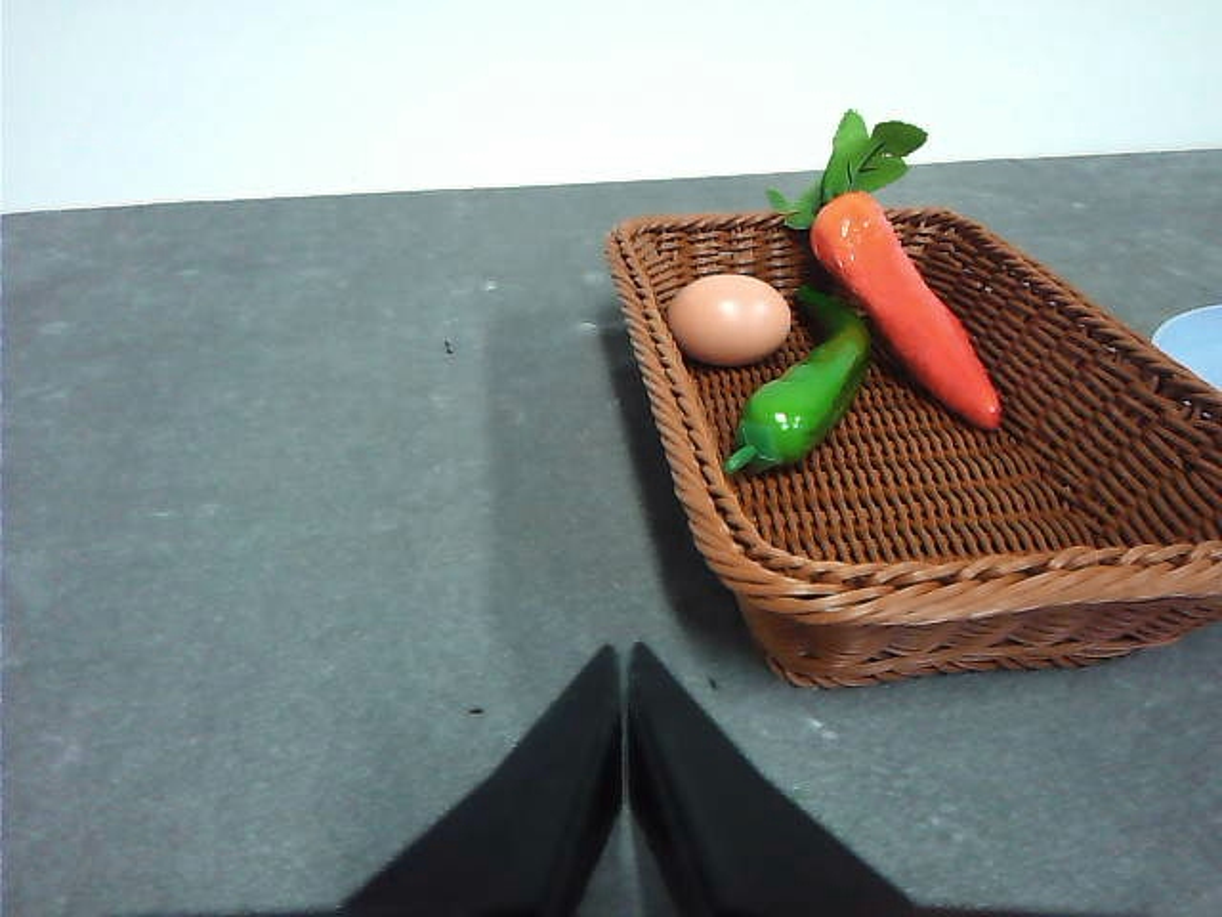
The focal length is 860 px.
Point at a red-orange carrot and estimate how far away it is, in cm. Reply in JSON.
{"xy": [854, 239], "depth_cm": 42.0}
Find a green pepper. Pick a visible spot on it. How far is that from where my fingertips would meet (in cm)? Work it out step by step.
Where the fingertips would meet: pixel (632, 668), depth ≈ 12.3 cm
Green pepper: pixel (804, 402), depth ≈ 34.3 cm
Forward = object depth − fingertip depth = 34.3 − 12.3 = 22.0 cm
Right of the fingertips ≈ 7.0 cm
Down from the fingertips ≈ -5.2 cm
Total distance = √(forward² + right² + down²) = √(22.0² + 7.0² + (-5.2)²) = 23.7 cm
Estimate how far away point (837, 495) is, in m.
0.34
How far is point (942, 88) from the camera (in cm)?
75.0
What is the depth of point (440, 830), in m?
0.08
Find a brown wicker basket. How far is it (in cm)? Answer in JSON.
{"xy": [930, 543], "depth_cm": 31.8}
